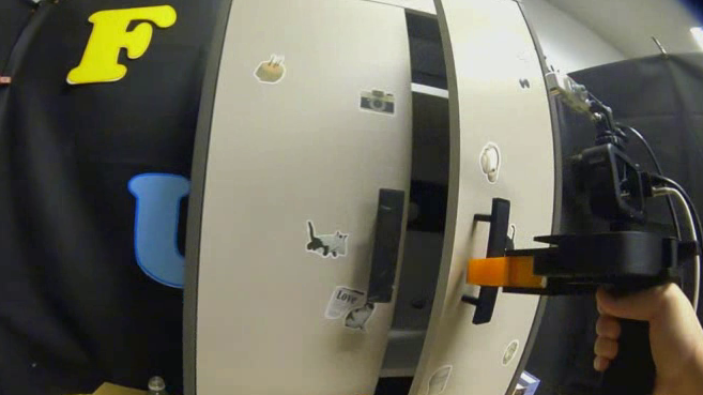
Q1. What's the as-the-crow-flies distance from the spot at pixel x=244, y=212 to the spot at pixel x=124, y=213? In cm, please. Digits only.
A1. 47.4

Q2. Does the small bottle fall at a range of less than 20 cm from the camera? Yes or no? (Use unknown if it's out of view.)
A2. no

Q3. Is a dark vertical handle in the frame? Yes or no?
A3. yes

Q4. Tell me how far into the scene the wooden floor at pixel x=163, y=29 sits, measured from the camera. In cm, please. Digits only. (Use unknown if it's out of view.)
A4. unknown

